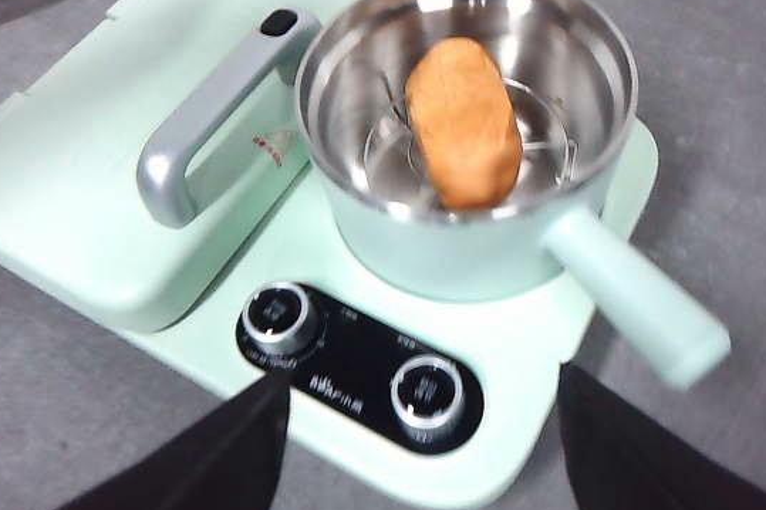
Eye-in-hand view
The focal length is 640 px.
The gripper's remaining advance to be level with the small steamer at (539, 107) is 0.24 m.
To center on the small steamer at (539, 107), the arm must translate right.
